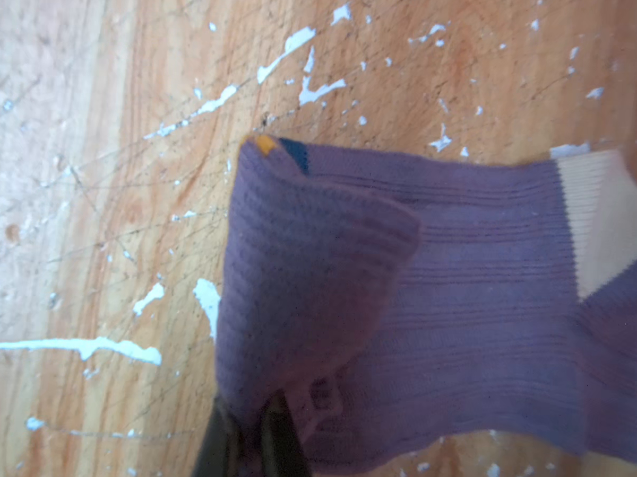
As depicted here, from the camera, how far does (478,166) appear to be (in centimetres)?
13.8

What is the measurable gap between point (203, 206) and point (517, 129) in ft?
0.388

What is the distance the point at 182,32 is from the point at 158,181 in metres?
0.041

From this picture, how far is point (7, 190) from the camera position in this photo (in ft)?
0.263

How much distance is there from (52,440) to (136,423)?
2.3 centimetres

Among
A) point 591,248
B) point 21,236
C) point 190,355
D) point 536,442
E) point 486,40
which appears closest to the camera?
point 21,236

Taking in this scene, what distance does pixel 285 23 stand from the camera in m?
0.103

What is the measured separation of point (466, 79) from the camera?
133mm

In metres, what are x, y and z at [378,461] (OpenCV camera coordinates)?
(0.018, 0.070, 0.136)

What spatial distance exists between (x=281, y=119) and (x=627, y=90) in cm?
14.6

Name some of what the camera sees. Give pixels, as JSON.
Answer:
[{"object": "leg", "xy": [308, 263]}]

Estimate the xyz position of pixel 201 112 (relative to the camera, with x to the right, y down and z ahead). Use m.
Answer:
(-0.034, -0.035, 0.097)

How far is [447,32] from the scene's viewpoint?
126mm

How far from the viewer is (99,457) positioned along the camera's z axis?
103 millimetres

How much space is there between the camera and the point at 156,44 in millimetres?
89

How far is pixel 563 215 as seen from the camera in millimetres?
149

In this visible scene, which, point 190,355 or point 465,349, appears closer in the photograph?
point 190,355

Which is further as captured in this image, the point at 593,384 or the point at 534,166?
the point at 593,384
